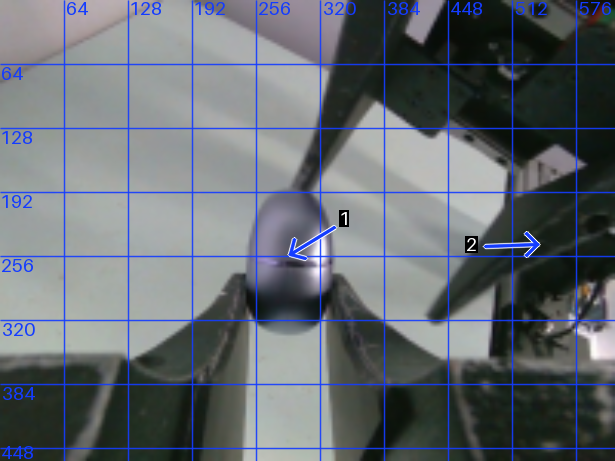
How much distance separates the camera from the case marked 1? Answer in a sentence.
It's about 12.2 centimeters away.
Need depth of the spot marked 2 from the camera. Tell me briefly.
16.2 centimeters or so.
